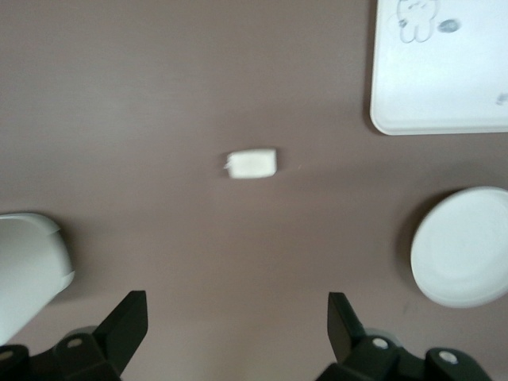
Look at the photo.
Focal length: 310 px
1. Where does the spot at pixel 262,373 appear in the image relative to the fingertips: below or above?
below
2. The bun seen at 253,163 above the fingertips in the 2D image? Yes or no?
yes
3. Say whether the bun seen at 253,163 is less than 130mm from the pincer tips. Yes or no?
no
